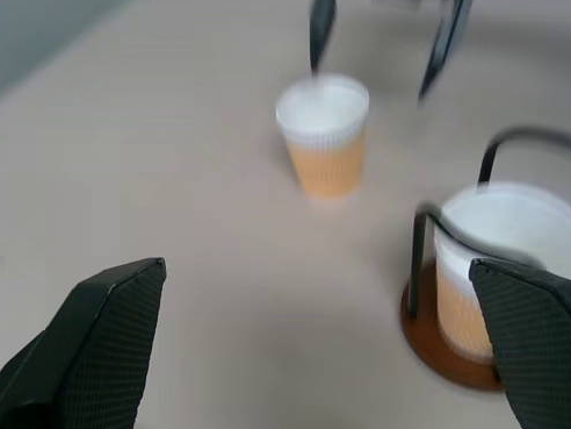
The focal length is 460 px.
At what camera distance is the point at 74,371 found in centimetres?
6.0

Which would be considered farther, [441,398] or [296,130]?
[296,130]

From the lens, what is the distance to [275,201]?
0.419m

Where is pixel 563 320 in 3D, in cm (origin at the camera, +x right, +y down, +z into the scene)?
(4.4, 1.7, 7.3)

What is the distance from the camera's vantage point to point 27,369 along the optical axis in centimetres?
6.0

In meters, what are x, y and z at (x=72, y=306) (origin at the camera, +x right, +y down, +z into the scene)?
(-0.034, 0.015, 0.071)

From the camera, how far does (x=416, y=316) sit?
30.6 cm

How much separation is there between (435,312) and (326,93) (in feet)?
0.661

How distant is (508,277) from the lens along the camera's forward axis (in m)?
0.090

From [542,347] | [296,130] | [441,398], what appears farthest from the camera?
[296,130]

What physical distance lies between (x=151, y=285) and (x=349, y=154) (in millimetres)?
297

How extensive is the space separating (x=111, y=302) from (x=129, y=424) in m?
0.024

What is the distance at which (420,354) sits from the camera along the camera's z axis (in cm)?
29.0

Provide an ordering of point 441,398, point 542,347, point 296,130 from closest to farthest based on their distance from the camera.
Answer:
1. point 542,347
2. point 441,398
3. point 296,130

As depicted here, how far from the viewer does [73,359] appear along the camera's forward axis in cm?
6.0

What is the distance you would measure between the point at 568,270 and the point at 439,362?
98 mm

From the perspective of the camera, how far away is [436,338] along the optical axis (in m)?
0.294

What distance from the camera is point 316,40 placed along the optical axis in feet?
1.243

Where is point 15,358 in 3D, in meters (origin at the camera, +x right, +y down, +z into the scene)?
(-0.038, 0.020, 0.062)

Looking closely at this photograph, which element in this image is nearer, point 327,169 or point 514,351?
point 514,351

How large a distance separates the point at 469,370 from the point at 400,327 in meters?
0.052

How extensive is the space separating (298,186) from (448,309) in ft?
0.661

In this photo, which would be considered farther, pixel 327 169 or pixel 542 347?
pixel 327 169
